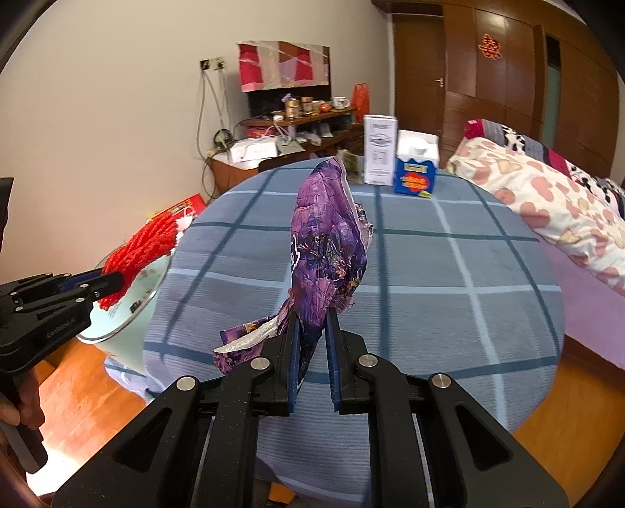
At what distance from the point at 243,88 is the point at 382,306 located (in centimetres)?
149.2

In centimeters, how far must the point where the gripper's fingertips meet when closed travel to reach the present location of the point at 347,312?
10.8

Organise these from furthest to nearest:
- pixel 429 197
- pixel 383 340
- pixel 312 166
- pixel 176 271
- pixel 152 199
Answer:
pixel 152 199 > pixel 312 166 > pixel 429 197 > pixel 176 271 > pixel 383 340

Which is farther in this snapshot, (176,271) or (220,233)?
(220,233)

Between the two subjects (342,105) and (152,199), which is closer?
(152,199)

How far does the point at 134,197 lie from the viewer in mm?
1094

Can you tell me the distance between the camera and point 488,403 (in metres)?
0.127

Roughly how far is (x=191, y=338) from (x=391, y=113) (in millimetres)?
4257

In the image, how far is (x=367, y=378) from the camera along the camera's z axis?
71 millimetres

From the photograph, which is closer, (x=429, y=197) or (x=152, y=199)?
(x=429, y=197)

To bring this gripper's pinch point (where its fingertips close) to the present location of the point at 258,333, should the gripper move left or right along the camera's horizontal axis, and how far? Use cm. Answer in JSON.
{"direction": "left", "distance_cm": 3.0}

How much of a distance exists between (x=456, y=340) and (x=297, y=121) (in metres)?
1.416

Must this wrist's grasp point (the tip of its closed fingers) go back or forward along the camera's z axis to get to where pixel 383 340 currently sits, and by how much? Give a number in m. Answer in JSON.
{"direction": "forward", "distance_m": 0.072}

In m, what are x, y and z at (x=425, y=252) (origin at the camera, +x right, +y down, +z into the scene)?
(0.148, -0.005, 0.284)

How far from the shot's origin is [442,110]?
269.6 cm

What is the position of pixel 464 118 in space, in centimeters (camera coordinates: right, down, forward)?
(201.5, -179.7, 226.6)

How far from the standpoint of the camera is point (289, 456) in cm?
12.5

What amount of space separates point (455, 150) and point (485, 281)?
333.9 centimetres

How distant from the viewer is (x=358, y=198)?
0.393m

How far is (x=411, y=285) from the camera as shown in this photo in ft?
0.810

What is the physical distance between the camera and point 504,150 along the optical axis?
936mm

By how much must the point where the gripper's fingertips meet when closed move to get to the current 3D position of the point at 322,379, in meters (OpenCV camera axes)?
(0.010, 0.060, 0.045)

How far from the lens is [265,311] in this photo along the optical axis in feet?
0.773

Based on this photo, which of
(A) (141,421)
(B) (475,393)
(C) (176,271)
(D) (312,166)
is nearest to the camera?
(A) (141,421)

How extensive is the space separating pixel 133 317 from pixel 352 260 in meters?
0.262

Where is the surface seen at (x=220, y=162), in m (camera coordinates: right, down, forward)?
(-0.540, -0.571, 1.321)

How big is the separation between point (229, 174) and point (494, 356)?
1.463m
